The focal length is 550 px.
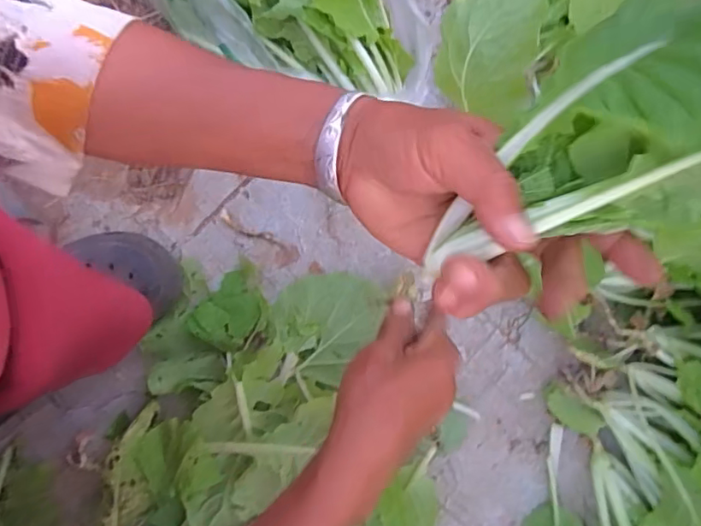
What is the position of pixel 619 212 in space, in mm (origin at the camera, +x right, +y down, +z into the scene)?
(116, -22, 226)

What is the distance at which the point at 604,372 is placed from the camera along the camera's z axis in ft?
1.662

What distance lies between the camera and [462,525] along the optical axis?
1.667ft

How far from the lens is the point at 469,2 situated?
0.393 metres

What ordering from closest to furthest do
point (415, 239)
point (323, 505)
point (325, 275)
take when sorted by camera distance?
1. point (415, 239)
2. point (323, 505)
3. point (325, 275)

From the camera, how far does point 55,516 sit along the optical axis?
529 mm

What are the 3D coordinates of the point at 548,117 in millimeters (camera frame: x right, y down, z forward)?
(85, -62, 224)

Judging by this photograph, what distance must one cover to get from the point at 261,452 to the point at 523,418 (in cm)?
23.9

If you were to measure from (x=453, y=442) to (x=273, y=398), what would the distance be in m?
0.168

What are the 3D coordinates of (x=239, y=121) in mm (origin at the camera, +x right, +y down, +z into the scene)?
(-56, -75, 287)

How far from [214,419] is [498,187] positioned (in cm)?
37.0

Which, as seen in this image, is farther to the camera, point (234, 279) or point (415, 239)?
point (234, 279)

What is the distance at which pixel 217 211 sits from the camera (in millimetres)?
568

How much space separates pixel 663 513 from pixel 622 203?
1.146 ft

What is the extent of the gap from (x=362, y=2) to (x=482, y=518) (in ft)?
1.584

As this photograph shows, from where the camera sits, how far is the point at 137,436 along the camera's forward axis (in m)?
0.514

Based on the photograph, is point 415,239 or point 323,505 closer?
point 415,239

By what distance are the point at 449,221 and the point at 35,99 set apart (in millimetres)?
223

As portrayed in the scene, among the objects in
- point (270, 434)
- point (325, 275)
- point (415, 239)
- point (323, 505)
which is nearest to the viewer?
point (415, 239)

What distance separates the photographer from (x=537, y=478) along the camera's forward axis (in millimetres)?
512

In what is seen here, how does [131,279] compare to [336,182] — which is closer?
[336,182]

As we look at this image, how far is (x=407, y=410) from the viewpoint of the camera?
12.73 inches

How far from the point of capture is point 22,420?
1.813 ft
